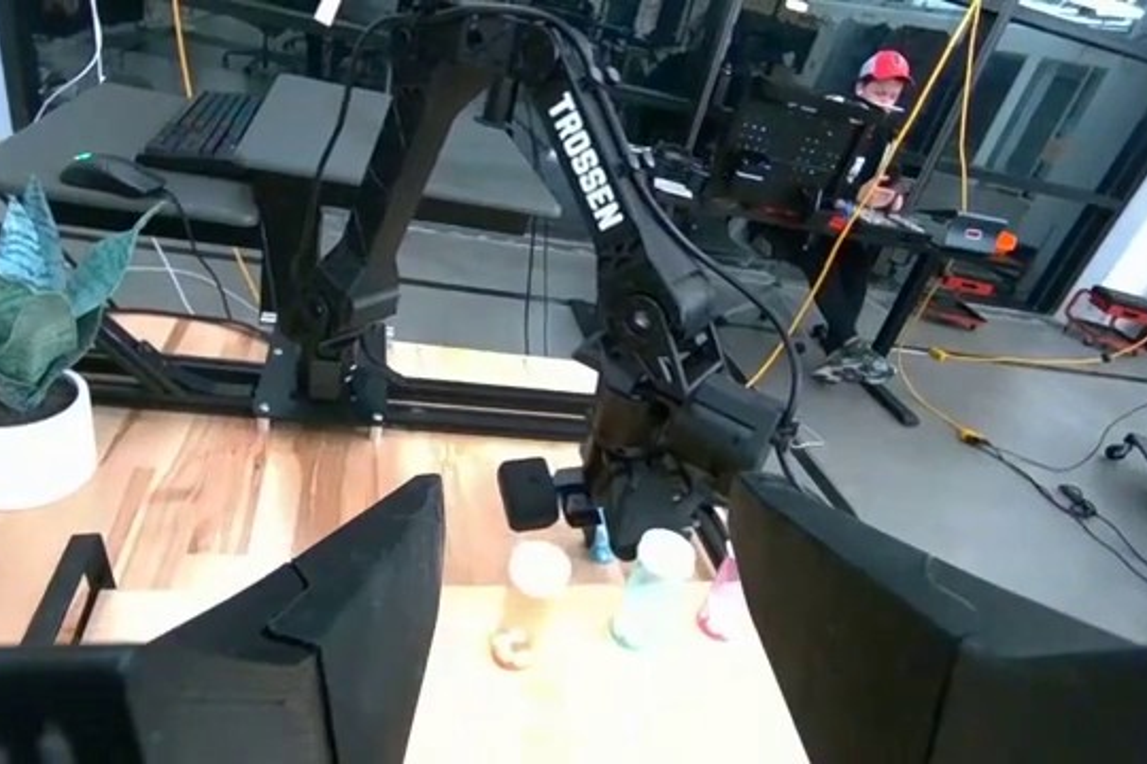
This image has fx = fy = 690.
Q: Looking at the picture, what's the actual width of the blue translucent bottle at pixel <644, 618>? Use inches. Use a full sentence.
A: The real width of the blue translucent bottle at pixel <644, 618> is roughly 1.0 in.
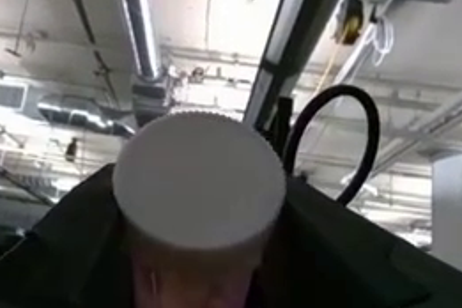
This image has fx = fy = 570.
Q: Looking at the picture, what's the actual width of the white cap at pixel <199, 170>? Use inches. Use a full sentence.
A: The real width of the white cap at pixel <199, 170> is roughly 1.0 in.
